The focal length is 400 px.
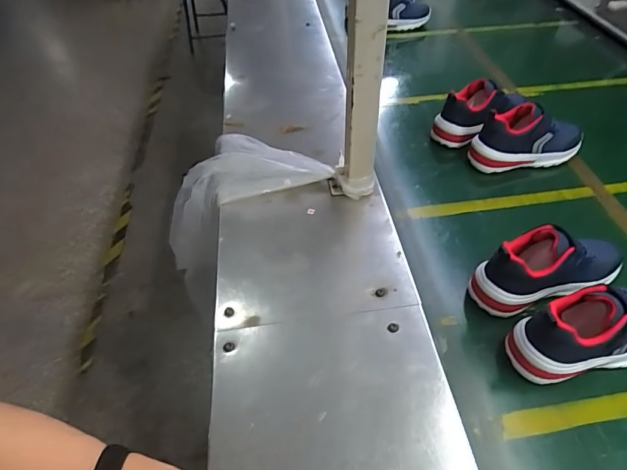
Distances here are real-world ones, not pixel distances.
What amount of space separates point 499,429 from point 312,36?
1012 millimetres

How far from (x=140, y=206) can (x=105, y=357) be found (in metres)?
0.658

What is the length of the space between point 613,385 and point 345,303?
33.8cm

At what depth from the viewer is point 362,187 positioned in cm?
65.6

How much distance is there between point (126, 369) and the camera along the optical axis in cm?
122.4

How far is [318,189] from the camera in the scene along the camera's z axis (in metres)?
0.688

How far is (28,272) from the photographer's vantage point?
154.6 centimetres

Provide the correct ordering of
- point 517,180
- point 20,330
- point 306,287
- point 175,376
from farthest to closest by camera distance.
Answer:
point 20,330
point 175,376
point 517,180
point 306,287

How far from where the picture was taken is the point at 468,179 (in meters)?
0.764

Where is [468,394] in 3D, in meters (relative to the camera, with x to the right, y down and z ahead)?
(0.185, 0.191, 0.458)

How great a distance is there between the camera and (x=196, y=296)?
85.9cm

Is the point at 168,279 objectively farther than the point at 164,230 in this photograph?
No

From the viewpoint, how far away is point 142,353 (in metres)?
1.262

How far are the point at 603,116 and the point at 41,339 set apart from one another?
1.808 metres

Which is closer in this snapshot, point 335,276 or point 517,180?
point 335,276

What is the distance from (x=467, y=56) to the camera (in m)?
1.249

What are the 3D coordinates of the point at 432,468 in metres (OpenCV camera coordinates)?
(0.119, 0.234, 0.380)

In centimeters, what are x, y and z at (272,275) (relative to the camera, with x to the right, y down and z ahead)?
(-5.7, 5.9, 56.3)

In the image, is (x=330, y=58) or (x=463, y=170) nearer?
(x=463, y=170)

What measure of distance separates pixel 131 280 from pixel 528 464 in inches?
53.80

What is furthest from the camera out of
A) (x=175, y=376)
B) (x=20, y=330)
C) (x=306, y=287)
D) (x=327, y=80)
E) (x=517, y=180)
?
(x=20, y=330)

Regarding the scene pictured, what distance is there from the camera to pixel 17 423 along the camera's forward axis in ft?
1.081

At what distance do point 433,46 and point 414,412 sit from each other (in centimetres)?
114.3
